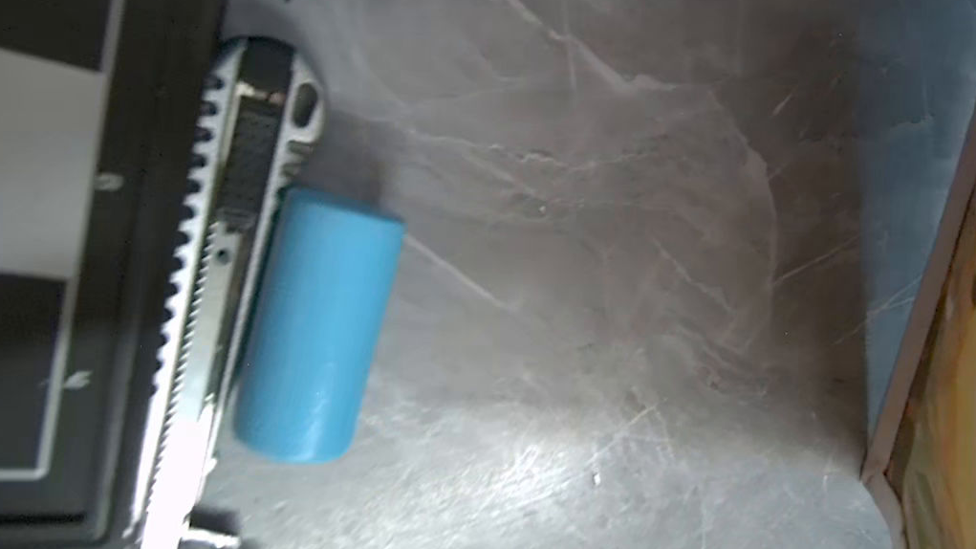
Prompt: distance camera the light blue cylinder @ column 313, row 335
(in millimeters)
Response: 150mm

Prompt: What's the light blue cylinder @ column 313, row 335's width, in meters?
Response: 0.028m

